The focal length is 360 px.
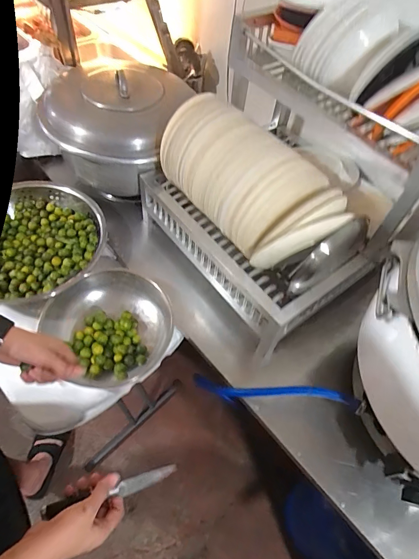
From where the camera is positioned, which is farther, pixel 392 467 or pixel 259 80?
pixel 259 80

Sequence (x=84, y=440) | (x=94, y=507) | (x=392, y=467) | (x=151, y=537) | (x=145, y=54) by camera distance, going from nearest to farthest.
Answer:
(x=94, y=507) < (x=392, y=467) < (x=151, y=537) < (x=84, y=440) < (x=145, y=54)

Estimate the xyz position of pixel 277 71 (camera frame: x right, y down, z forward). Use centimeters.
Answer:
(15.8, -48.1, 82.4)

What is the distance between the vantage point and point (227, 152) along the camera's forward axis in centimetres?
71.5

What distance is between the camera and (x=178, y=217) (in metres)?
0.84

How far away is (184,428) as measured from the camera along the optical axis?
4.494 ft

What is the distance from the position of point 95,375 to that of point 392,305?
597 mm

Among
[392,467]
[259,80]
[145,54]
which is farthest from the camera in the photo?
[145,54]

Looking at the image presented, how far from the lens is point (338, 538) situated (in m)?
0.95

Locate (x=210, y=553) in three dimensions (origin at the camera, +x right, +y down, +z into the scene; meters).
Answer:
(0.004, 0.901, 1.172)

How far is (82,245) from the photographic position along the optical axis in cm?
93.3

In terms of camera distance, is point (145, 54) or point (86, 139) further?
point (145, 54)

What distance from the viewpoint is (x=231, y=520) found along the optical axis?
4.066 ft

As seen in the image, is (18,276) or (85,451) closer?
(18,276)

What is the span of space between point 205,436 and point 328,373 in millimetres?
625

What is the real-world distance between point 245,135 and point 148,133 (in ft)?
0.98

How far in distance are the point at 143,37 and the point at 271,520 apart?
1893 mm

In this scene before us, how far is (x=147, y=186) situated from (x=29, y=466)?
941 millimetres

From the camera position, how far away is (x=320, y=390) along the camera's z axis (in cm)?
68.5

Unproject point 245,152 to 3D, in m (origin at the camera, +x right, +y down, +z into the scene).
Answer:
(0.070, -0.250, 0.702)

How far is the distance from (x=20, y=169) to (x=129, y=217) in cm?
37.8

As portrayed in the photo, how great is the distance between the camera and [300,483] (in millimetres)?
1135

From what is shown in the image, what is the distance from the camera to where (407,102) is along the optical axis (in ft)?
2.00
